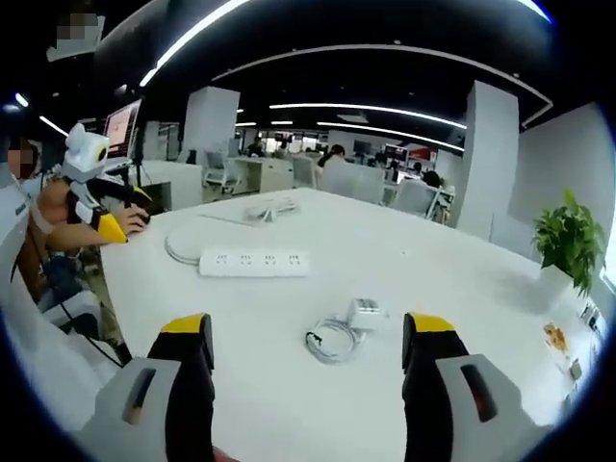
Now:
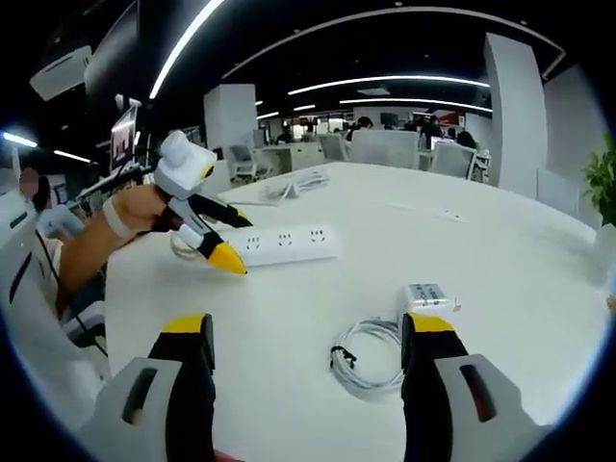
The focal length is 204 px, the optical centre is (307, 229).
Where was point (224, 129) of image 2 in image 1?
[202, 131]
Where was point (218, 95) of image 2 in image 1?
[204, 96]
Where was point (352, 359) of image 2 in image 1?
[319, 340]
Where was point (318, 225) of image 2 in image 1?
[294, 250]
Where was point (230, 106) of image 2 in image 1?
[213, 109]
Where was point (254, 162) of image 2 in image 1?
[226, 171]
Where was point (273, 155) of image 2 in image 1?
[244, 167]
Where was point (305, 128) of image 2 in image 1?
[279, 144]
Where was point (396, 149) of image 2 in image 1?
[363, 181]
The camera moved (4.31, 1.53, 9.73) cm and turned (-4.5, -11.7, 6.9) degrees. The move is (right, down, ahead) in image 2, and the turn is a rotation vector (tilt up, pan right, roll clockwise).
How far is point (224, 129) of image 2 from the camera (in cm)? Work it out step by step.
Same point in image 1: (202, 131)
Lens distortion: too large to triangulate
Depth by eye ~ 401.3 cm
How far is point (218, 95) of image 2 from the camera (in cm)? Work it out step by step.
Same point in image 1: (204, 96)
Lens distortion: too large to triangulate
Depth by eye ~ 369.9 cm
